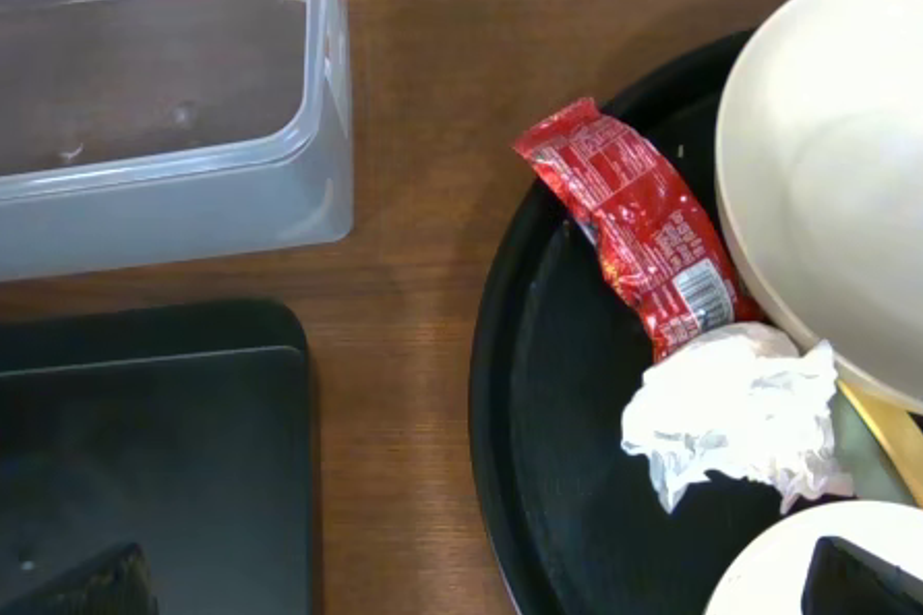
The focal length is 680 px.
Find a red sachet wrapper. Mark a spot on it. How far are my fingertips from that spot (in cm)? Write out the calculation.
Where the fingertips would meet: at (478, 576), depth ≈ 9.5 cm
Red sachet wrapper: at (621, 191), depth ≈ 27.5 cm
Forward = object depth − fingertip depth = 27.5 − 9.5 = 18.0 cm
Right of the fingertips ≈ 5.7 cm
Down from the fingertips ≈ -9.4 cm
Total distance = √(forward² + right² + down²) = √(18.0² + 5.7² + (-9.4)²) = 21.1 cm
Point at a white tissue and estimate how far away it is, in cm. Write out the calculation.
Pixel: (727, 413)
Edges: (624, 438), (829, 408)
Size in pixels = √((829 − 624)² + (438 − 408)²) = 207 px
Real size ≈ 7.5 cm
Distance from the camera = focal length × real size ÷ size in pixels = 680 × 7.5 ÷ 207 = 24.6 cm
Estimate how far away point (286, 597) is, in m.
0.268
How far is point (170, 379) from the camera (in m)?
0.297
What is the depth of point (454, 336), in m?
0.298
